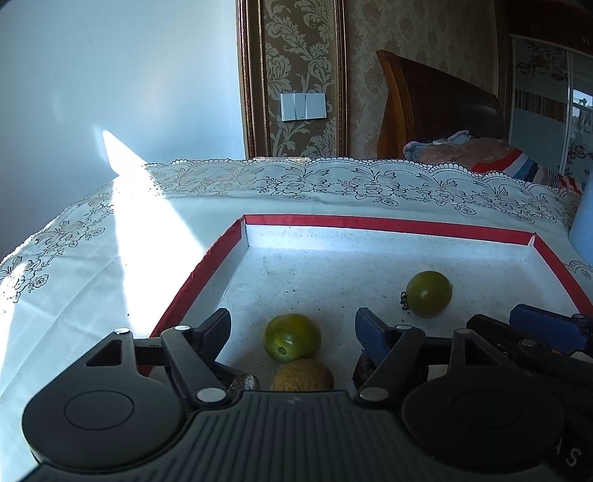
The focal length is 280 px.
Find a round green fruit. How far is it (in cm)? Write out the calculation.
Pixel: (291, 337)
Endpoints: (263, 343), (319, 331)
Apparent size = sqrt((319 - 263)**2 + (343 - 331)**2) = 57 px
Actual size ~ 3.2 cm
Depth = focal length * actual size / apparent size = 280 * 3.2 / 57 = 15.7 cm
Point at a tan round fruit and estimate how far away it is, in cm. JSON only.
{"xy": [305, 373], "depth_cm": 12.6}
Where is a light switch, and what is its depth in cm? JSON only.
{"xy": [315, 109], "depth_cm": 82.6}
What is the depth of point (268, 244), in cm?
26.3
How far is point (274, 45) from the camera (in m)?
0.655
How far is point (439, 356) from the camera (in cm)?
8.3
